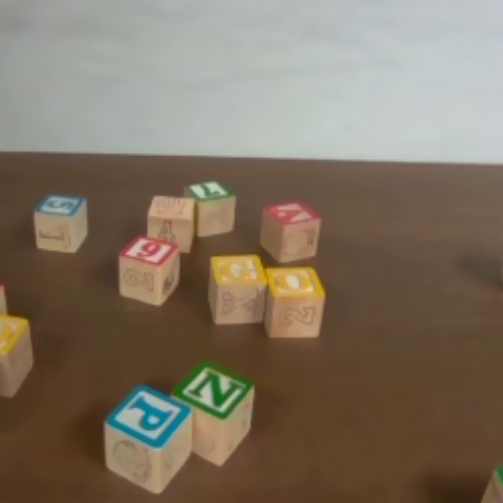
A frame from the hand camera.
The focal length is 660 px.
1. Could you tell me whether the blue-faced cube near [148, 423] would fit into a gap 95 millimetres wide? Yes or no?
Yes
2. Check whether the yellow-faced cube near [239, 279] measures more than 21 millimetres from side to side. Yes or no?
Yes
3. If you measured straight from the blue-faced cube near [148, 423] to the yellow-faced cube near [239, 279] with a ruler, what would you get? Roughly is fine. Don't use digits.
One hundred twenty-six millimetres
